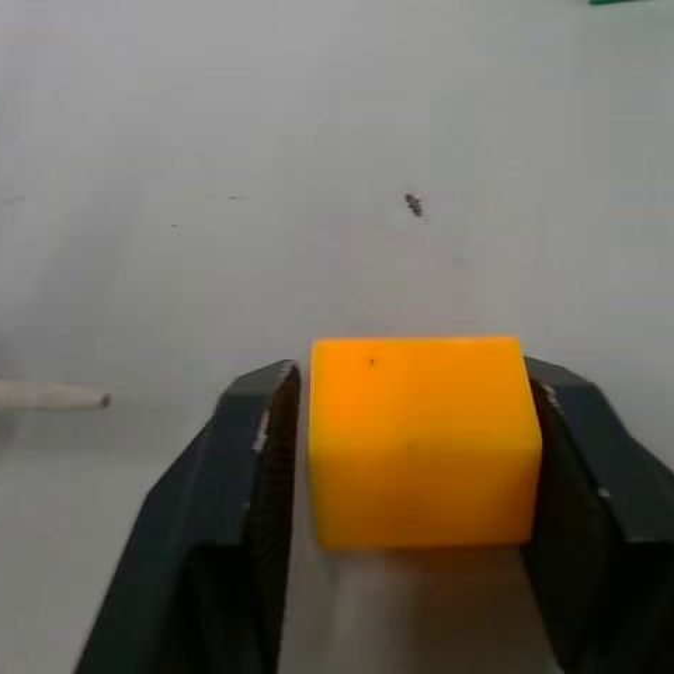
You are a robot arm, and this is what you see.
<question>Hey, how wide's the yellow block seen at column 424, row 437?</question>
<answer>3.1 cm.</answer>
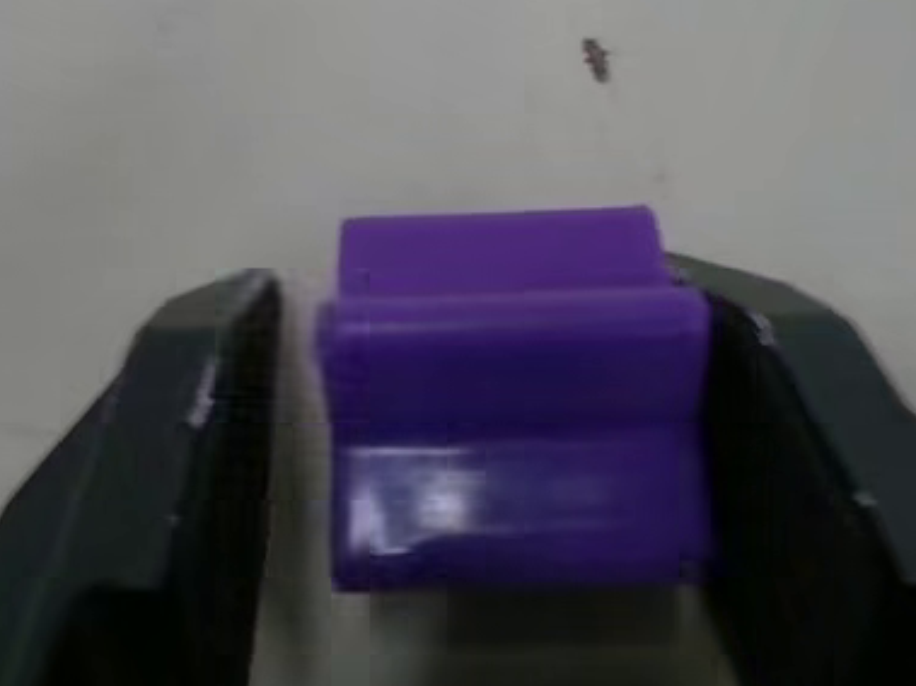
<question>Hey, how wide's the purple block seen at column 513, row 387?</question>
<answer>3.1 cm.</answer>
